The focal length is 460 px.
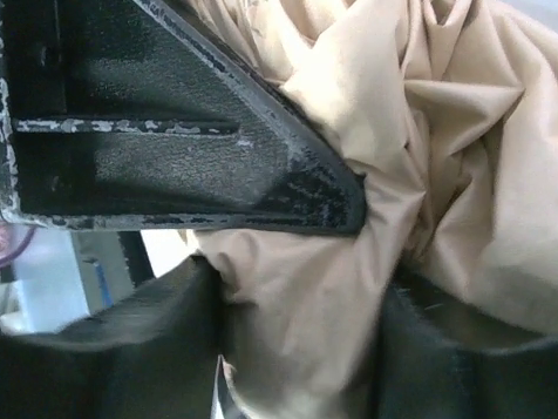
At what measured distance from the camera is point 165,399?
0.257 feet

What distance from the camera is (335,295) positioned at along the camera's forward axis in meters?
0.11

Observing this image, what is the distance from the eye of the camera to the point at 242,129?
0.11 metres

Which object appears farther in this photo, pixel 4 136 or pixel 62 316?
pixel 62 316

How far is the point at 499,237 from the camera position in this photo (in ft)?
0.32

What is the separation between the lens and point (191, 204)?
116mm

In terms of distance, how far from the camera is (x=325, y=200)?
0.11m

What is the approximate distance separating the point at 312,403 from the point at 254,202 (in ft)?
0.16

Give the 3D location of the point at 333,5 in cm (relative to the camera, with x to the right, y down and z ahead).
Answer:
(1.3, -4.8, 10.6)

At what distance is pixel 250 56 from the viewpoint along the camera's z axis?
115 millimetres

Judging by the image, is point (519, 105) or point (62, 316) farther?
point (62, 316)

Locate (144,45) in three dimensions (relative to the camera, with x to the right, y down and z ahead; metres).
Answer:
(-0.032, -0.039, 0.109)

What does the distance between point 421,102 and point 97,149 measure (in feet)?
0.27

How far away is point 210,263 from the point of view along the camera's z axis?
0.377 feet

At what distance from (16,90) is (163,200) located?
0.138 feet

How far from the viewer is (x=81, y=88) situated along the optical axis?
0.12 meters

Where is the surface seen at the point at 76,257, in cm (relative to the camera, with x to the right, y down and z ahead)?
(-18.8, 4.4, 43.5)

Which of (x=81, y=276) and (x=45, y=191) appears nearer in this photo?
(x=45, y=191)

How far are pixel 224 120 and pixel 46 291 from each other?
58.0cm

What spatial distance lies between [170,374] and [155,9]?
0.08m

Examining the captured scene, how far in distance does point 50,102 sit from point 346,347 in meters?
0.09
